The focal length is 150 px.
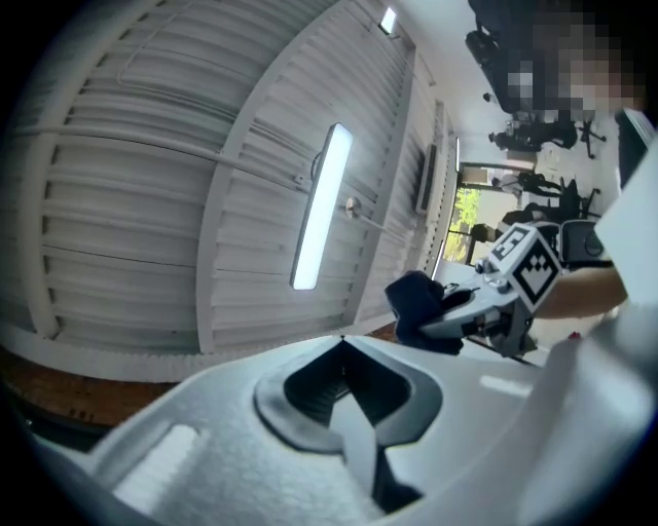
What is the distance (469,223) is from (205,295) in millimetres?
5887

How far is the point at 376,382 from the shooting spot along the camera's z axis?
68 millimetres

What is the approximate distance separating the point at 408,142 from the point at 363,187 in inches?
57.95

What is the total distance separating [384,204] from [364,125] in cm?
97.3

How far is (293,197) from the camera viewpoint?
1179 millimetres

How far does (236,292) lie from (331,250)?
97.5cm

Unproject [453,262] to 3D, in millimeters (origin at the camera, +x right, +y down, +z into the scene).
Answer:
(3410, 33, 3859)

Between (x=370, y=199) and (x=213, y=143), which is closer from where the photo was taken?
(x=213, y=143)

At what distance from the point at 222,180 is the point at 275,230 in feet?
1.757

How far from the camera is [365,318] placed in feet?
7.731

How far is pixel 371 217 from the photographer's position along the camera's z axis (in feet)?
6.292

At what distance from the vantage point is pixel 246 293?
1.121m

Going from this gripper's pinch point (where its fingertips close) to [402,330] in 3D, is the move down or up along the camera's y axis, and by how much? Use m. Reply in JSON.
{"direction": "down", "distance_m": 0.039}

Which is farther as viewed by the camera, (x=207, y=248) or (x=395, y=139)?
(x=395, y=139)

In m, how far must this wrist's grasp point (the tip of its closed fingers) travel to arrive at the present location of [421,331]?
0.128

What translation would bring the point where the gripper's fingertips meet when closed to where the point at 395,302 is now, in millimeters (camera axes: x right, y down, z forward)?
(71, 1, 85)

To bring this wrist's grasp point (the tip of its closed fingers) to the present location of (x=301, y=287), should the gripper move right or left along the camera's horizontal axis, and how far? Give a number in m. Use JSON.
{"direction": "left", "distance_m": 0.225}

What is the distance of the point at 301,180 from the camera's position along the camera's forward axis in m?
1.180

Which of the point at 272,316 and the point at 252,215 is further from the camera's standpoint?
the point at 272,316

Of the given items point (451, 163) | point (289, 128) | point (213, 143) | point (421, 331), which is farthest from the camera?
point (451, 163)

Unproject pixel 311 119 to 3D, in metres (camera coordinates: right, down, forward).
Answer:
(-0.209, -1.211, 1.045)

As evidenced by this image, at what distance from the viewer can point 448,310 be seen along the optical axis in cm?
17.1

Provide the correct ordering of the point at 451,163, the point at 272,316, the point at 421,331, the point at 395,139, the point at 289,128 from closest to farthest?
the point at 421,331
the point at 289,128
the point at 272,316
the point at 395,139
the point at 451,163

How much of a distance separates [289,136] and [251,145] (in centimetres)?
31.5

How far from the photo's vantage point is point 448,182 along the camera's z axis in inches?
155.57

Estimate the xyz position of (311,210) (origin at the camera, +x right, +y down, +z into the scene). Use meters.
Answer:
(-0.142, -0.299, 0.872)

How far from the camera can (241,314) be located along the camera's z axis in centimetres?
113.0
